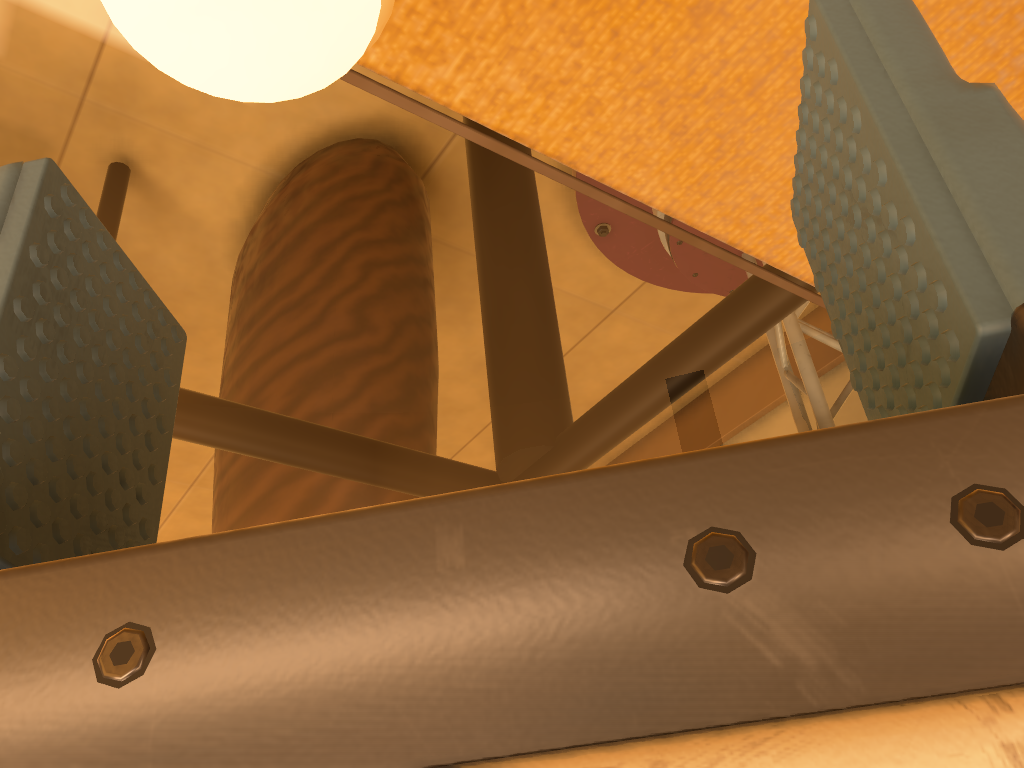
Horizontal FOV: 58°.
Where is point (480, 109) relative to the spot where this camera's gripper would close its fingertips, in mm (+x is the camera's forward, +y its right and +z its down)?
(201, -3, -70)

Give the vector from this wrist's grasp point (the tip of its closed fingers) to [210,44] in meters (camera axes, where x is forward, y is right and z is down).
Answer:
(0.044, -0.047, -0.036)

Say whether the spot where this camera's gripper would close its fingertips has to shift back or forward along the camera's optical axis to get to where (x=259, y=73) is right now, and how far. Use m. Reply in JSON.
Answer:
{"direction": "forward", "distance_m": 0.050}

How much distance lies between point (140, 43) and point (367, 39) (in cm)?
4.1

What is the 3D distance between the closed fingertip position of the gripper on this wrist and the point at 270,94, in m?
0.07

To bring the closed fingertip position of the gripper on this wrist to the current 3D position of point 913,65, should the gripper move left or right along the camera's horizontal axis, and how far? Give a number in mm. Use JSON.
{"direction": "right", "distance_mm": 50}

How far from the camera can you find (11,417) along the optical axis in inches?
3.92

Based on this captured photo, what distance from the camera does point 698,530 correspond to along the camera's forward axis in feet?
0.21

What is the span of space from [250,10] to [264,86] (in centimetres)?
1.6

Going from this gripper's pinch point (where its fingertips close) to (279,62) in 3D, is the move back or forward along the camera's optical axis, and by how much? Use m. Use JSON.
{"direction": "forward", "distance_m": 0.048}

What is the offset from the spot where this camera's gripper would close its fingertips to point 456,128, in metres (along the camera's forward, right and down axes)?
(0.202, -0.011, -0.064)

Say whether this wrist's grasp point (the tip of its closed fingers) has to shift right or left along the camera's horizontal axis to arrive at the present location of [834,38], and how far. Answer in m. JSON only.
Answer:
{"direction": "right", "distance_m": 0.044}

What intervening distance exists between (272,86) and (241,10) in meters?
0.02

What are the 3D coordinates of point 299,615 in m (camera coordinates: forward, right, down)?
(0.067, -0.015, 0.017)

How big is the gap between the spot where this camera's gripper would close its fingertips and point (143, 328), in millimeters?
49

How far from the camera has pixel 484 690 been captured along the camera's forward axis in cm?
6.1

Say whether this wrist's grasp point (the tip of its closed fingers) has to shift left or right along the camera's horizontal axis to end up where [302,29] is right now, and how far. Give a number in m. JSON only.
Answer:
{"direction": "left", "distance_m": 0.030}

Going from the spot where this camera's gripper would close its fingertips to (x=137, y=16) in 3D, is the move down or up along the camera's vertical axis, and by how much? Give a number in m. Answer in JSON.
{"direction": "up", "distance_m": 0.039}

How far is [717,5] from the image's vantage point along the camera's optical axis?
304 millimetres

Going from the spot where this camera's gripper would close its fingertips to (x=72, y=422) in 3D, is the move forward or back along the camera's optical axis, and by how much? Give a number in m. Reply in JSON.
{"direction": "back", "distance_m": 0.018}
